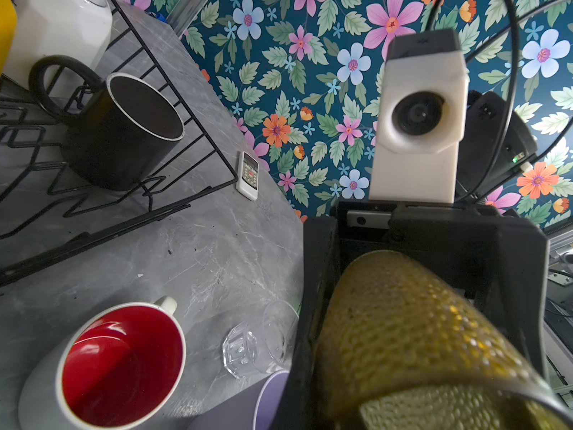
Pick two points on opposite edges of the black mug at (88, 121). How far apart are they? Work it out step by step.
Actual size: about 10.7 cm
Opposite edges: (61, 151), (132, 75)
Size in pixels = sqrt((132 - 61)^2 + (151 - 75)^2) = 104 px
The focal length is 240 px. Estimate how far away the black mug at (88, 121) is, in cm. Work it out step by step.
Depth = focal length * actual size / size in pixels = 240 * 10.7 / 104 = 24.7 cm
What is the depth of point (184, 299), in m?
0.326
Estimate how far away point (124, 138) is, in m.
0.241
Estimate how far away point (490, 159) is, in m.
0.173
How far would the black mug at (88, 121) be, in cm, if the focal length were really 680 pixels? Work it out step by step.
Depth = focal length * actual size / size in pixels = 680 * 10.7 / 104 = 70.0 cm
